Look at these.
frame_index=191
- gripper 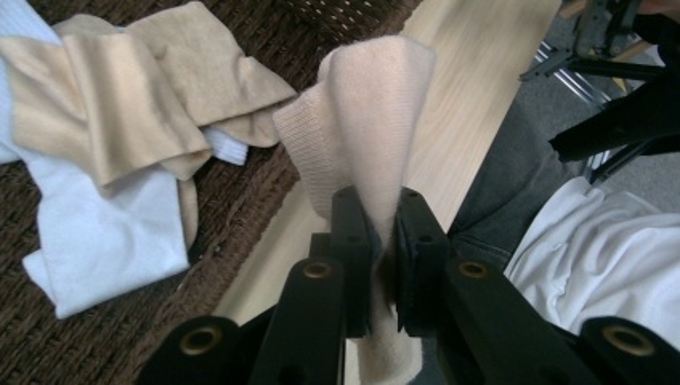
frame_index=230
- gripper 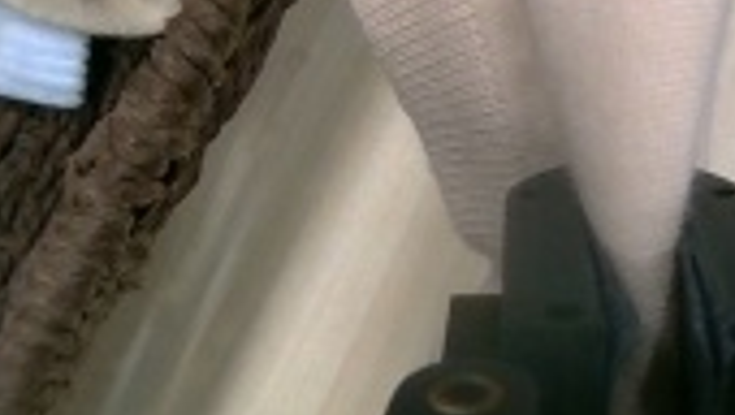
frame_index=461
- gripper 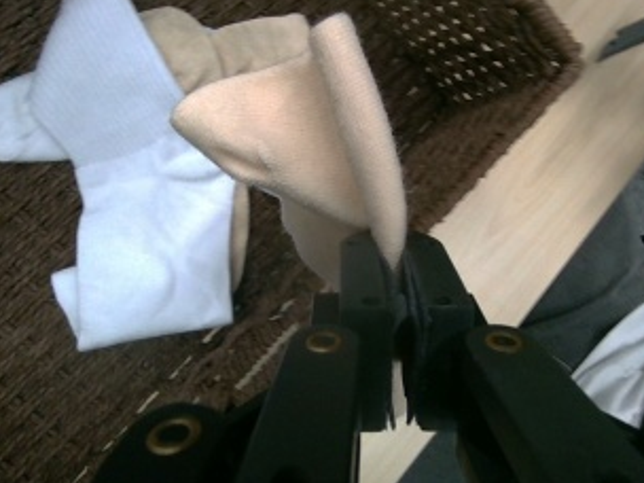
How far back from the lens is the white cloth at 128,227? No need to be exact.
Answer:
Roughly 251 millimetres
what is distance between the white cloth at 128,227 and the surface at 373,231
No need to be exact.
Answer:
Roughly 184 millimetres
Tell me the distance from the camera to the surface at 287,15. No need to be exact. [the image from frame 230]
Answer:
Roughly 233 millimetres
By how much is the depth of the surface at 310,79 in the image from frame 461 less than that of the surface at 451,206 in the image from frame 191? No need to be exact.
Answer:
223 millimetres
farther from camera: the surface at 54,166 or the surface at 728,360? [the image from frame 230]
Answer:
The surface at 54,166
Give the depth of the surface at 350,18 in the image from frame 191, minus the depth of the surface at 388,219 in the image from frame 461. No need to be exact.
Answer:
148 millimetres
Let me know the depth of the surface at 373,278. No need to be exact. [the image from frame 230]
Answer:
Roughly 234 millimetres
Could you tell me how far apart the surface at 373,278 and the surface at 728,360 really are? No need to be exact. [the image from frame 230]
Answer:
Roughly 164 millimetres
